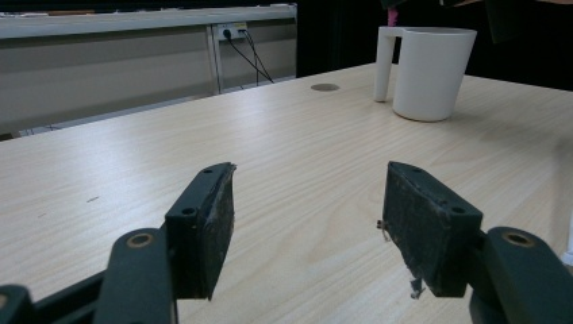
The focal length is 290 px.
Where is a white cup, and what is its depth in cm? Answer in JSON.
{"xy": [437, 46], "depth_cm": 30.2}
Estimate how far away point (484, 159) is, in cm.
26.8
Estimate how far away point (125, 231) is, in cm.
19.4
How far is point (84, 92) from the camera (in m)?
1.28
